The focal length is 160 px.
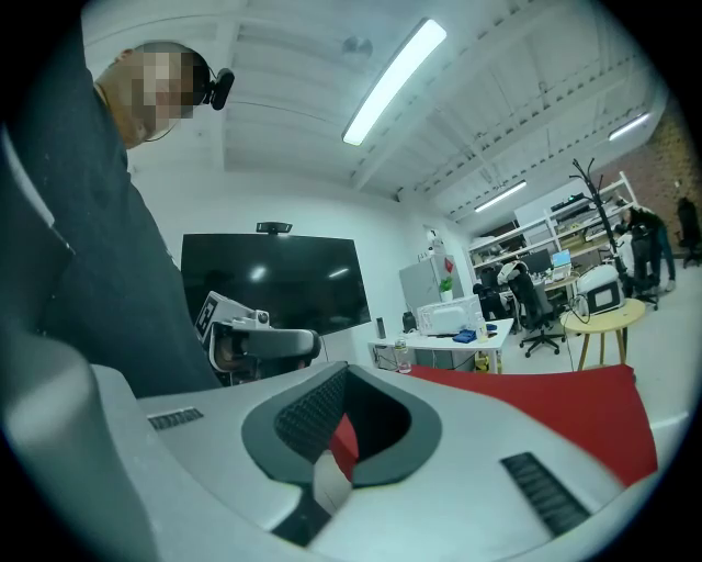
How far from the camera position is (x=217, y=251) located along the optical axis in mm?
803

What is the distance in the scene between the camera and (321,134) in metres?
1.431

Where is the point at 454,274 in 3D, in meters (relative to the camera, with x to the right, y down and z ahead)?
(1.293, -0.058, 1.817)

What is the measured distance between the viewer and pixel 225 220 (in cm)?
126.3

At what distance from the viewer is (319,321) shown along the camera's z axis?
106.6 centimetres

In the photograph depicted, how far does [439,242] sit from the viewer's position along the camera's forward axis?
2498 millimetres

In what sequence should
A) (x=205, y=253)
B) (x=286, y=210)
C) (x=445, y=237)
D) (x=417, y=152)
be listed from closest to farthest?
(x=205, y=253) < (x=286, y=210) < (x=417, y=152) < (x=445, y=237)

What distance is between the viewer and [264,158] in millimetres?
1542

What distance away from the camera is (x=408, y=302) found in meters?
2.047

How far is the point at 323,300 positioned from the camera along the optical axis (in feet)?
3.665

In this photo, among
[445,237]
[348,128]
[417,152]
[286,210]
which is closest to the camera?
[348,128]

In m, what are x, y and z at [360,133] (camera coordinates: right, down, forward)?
(0.102, -1.222, 1.121)

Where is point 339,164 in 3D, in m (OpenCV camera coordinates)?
(-0.112, -1.495, 1.894)

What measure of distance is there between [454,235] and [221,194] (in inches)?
171.35

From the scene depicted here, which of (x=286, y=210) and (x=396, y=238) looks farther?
(x=396, y=238)

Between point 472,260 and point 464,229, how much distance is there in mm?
1131

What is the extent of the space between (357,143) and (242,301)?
152.9 centimetres

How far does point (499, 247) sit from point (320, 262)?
5108 millimetres

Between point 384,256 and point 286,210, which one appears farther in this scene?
point 384,256

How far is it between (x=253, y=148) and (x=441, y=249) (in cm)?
291.0

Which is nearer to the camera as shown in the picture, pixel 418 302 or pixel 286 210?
pixel 286 210

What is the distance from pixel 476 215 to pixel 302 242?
469.7cm

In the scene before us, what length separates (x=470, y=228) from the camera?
3.805 metres
